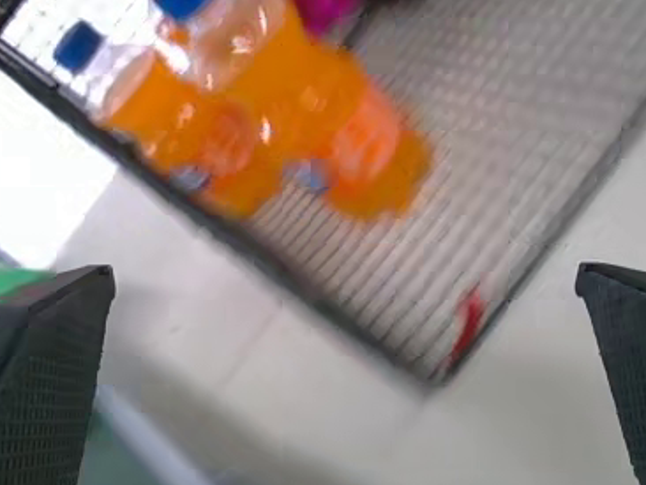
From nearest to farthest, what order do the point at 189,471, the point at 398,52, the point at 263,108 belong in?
the point at 189,471
the point at 263,108
the point at 398,52

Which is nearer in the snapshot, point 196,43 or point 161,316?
point 196,43

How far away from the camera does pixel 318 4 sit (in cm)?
52.0

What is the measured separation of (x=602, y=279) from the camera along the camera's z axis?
102 millimetres

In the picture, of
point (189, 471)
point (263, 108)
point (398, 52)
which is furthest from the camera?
point (398, 52)

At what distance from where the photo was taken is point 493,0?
0.407 m

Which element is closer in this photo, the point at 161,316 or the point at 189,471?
the point at 189,471

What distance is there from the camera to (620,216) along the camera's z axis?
0.272m

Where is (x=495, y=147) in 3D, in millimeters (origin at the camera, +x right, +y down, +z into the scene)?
(82, -46, 338)

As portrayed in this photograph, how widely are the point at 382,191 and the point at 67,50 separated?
179 mm

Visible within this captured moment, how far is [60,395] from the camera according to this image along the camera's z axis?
0.269 ft

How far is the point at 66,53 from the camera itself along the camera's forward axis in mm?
351

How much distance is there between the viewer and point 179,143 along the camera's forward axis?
423 millimetres

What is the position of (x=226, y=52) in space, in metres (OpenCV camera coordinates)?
(-0.044, -0.086, 0.311)

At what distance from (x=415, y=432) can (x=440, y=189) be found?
0.123 m

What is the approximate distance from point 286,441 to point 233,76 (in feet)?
0.562

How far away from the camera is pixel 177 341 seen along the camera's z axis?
0.442 meters

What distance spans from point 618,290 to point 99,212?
0.631 metres

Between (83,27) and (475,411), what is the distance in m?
0.275

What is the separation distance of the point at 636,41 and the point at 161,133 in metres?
0.261

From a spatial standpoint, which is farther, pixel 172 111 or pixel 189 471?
pixel 172 111

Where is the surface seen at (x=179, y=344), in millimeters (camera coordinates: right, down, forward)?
(-91, 65, 438)

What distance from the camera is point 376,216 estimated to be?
370mm
